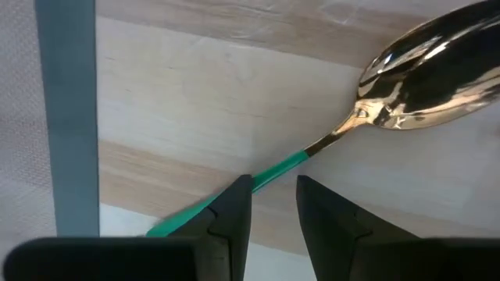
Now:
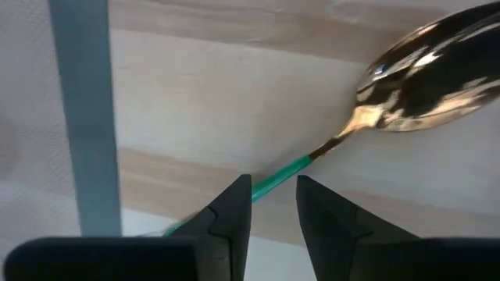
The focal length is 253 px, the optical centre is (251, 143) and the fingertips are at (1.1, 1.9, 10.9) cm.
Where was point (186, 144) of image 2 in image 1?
[170, 140]
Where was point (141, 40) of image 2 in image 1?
[128, 30]
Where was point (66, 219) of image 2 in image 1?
[41, 214]
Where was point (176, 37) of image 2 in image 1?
[165, 30]
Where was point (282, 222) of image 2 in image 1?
[276, 227]
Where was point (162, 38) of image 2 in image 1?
[150, 30]
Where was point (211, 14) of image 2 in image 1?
[199, 8]
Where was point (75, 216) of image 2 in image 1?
[51, 210]
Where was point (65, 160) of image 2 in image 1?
[43, 151]
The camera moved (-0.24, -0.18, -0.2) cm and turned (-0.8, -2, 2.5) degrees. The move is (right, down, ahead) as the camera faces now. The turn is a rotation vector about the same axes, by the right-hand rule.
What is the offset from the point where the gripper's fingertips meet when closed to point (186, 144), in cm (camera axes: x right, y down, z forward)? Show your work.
Match in image 1: (170, 140)
Lens distortion: small
With the camera's turn undone = (170, 140) rotated by (0.8, 2, -2.5) degrees = (179, 140)
Disparity in x = 179 − 186 = -7 px, too small to triangulate
Estimated depth ≈ 11.8 cm
Right of the camera = (x − centre x) × depth / focal length = (186 − 251) × 11.8 / 253 = -3.0 cm
Down from the camera = (y − centre y) × depth / focal length = (144 − 143) × 11.8 / 253 = 0.0 cm
From the fingertips = (right, down, depth) − fingertips = (-3.0, 0.0, 11.8) − (1.1, 1.9, 10.9) = (-4.1, -1.9, 0.9) cm
Would closing now pinch that exact spot? maybe
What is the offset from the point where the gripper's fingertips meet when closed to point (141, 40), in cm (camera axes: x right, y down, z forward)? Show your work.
Match in image 1: (128, 30)
Lens distortion: small
With the camera's turn undone = (128, 30) rotated by (0.8, 2, -2.5) degrees = (133, 33)
Disparity in x = 133 − 141 = -8 px, too small to triangulate
Estimated depth ≈ 10.3 cm
Right of the camera = (x − centre x) × depth / focal length = (141 − 251) × 10.3 / 253 = -4.5 cm
Down from the camera = (y − centre y) × depth / focal length = (40 − 143) × 10.3 / 253 = -4.2 cm
From the fingertips = (right, down, depth) − fingertips = (-4.5, -4.2, 10.3) − (1.1, 1.9, 10.9) = (-5.6, -6.1, -0.6) cm
Would closing now pinch that exact spot? no
